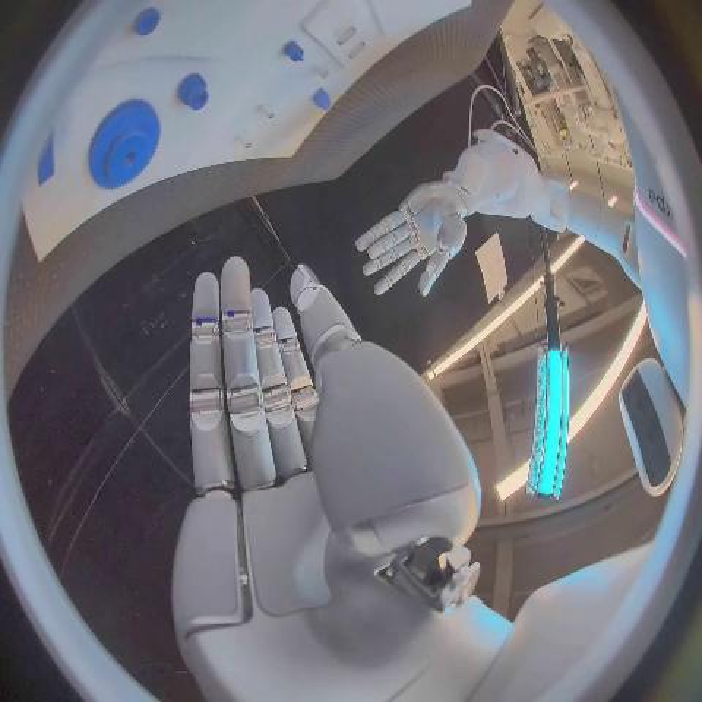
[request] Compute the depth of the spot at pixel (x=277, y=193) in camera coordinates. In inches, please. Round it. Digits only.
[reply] 32
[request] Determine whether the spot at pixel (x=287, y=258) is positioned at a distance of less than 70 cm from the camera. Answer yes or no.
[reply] No
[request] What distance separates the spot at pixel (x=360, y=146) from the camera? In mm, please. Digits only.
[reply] 498
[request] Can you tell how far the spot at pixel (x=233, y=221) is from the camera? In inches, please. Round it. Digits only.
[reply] 28
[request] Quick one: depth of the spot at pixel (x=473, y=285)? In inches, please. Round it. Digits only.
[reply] 41
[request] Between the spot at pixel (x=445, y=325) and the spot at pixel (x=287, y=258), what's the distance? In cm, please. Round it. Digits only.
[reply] 99
